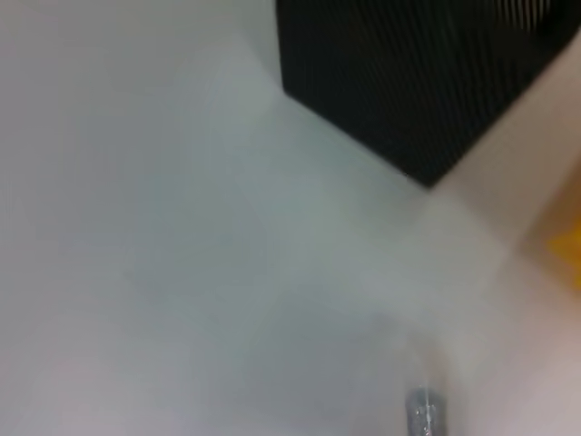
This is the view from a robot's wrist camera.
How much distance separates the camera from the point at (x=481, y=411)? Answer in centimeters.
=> It's roughly 20.1 centimeters from the lens.
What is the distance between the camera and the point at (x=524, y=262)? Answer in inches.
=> Estimated at 8.2 inches.
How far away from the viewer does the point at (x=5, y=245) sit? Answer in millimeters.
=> About 211 millimeters.
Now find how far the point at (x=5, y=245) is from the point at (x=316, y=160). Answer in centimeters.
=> I get 12.3 centimeters.
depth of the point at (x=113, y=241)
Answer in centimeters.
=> The depth is 21.1 centimeters.
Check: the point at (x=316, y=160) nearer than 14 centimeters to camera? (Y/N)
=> N
